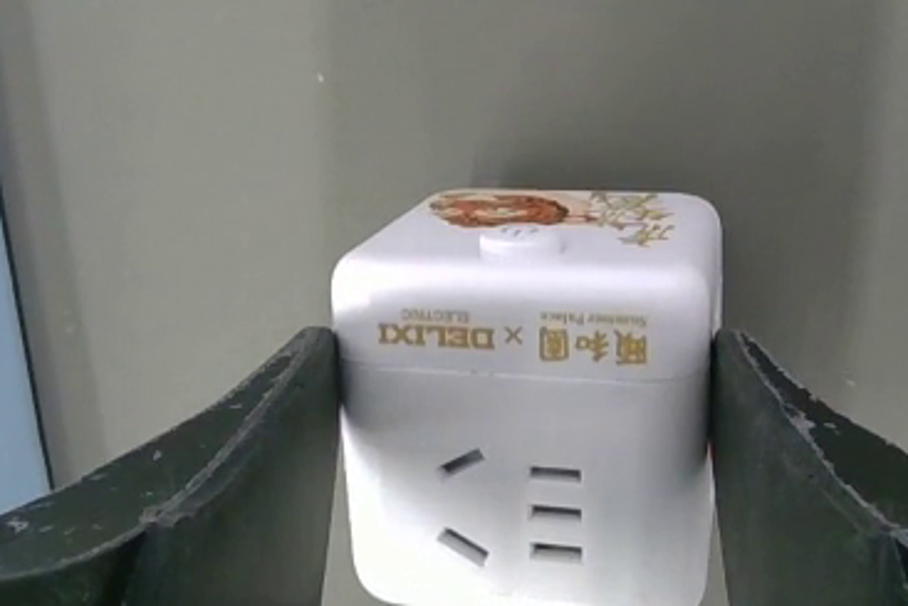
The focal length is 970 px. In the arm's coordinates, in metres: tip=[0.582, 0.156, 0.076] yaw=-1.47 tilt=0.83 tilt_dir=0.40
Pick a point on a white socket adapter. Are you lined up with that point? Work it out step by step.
White socket adapter: pixel (525, 332)
Spot straight below the gripper: (532, 349)
Offset right in the picture ≈ 0.005 m
Offset up in the picture ≈ 0.007 m
Picture right, in the arm's axes = (cos(yaw), sin(yaw)) = (cos(-1.47), sin(-1.47)) = (0.101, -0.995)
Picture up, in the arm's axes = (-sin(yaw), cos(yaw)) = (0.995, 0.101)
Move = offset right * picture right + offset up * picture up = 0.005 * (0.101, -0.995) + 0.007 * (0.995, 0.101) = (0.007, -0.004) m
Goal = tip + move = (0.582, 0.156) + (0.007, -0.004) = (0.589, 0.152) m
Length of the move = sqrt(0.007^2 + (-0.004)^2) = 0.008 m
Lined up (within 0.02 m)? 0.008 < 0.02, so yes
